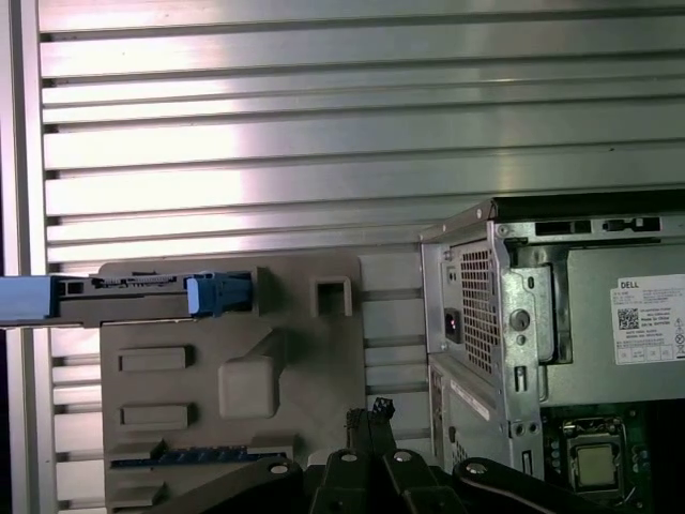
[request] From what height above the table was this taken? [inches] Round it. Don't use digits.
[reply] Fourteen inches.
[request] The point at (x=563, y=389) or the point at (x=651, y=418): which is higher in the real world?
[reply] The point at (x=563, y=389).
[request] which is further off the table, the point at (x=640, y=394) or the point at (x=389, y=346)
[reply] The point at (x=640, y=394).
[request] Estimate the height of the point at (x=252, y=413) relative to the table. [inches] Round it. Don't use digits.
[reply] Six inches.
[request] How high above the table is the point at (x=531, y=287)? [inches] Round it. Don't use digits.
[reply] Seven inches.
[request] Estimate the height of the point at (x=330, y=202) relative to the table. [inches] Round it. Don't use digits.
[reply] Zero inches.
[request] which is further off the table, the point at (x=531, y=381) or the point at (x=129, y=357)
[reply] The point at (x=531, y=381).
